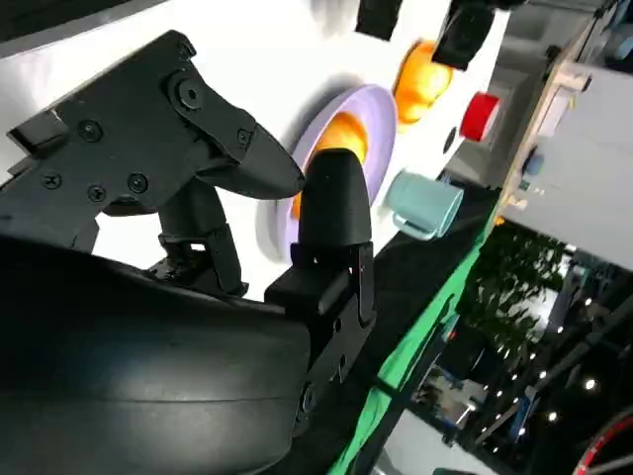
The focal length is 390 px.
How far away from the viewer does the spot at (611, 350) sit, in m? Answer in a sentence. The spot at (611, 350) sits 4.442 meters from the camera.
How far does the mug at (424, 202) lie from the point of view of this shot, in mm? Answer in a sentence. Looking through the camera, the mug at (424, 202) is about 567 millimeters away.
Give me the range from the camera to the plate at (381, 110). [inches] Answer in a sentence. The plate at (381, 110) sits 15.6 inches from the camera.
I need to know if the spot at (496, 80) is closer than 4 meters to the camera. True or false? true
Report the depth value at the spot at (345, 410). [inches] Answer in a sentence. Looking through the camera, the spot at (345, 410) is about 33.6 inches away.
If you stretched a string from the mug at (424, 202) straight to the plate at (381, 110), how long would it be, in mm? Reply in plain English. Straight-line distance, the mug at (424, 202) to the plate at (381, 110): 209 millimeters.
